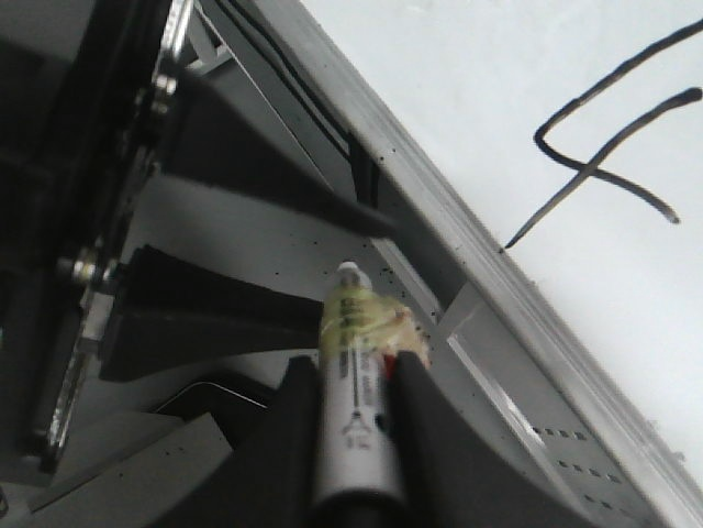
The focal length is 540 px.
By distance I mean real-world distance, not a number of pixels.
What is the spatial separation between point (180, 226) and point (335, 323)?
1115 millimetres

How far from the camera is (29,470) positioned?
0.457 ft

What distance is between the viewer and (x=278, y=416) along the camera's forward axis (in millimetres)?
87

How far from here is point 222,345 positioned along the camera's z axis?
0.463 feet

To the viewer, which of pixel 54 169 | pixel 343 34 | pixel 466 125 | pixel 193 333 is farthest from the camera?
pixel 343 34

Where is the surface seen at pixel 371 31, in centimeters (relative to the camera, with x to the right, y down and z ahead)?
(0.7, -9.7, 23.7)

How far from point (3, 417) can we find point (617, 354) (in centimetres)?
19.7

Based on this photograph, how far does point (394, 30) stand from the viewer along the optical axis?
230 millimetres

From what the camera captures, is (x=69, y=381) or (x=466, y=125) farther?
(x=466, y=125)

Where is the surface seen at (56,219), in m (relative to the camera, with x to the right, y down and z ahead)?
(-0.063, -0.007, 0.113)

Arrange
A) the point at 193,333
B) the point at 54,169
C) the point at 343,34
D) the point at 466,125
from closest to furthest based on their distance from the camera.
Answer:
1. the point at 54,169
2. the point at 193,333
3. the point at 466,125
4. the point at 343,34

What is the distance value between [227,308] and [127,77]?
0.058 m

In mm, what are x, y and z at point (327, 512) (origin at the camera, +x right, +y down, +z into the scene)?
(-4, 37, 77)

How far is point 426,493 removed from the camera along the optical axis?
0.069 meters

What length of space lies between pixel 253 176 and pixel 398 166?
11.9 centimetres

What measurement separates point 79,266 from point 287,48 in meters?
0.182

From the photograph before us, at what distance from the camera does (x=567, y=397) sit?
21.4cm

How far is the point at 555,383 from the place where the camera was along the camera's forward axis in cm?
21.6

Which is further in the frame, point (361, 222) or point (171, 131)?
point (361, 222)

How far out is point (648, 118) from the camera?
18.2cm

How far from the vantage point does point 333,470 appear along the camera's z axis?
0.267 feet

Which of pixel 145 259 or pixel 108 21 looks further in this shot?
pixel 145 259

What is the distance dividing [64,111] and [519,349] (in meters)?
0.185
